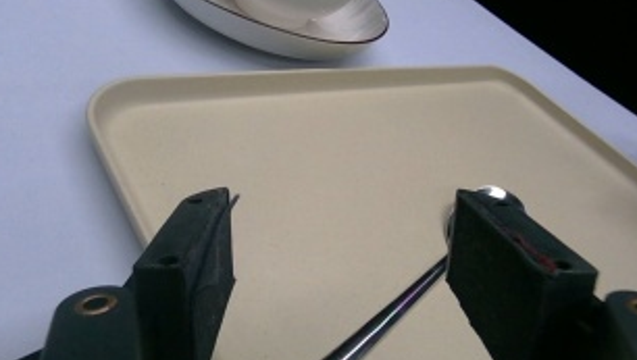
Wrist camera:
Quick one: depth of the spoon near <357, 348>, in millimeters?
That's 168 mm.
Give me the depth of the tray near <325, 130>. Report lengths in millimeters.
The camera is 267 mm from the tray near <325, 130>.
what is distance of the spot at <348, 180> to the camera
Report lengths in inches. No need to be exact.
It's 10 in away.
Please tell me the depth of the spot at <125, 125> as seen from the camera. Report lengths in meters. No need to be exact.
Maybe 0.21 m.
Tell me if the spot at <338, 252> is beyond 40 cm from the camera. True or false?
False
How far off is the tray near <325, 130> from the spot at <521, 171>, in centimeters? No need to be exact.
Around 15 cm.
